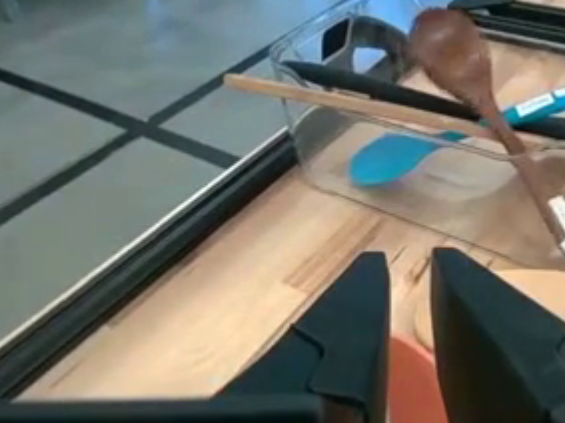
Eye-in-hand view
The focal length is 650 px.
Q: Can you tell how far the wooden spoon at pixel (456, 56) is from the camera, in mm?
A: around 437 mm
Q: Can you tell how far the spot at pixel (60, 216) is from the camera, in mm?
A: around 1933 mm
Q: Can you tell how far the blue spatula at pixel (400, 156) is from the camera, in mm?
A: around 467 mm
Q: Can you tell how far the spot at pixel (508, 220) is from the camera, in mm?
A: around 444 mm
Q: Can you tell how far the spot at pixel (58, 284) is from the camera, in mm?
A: around 1706 mm
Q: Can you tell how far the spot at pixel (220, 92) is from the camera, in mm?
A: around 2440 mm
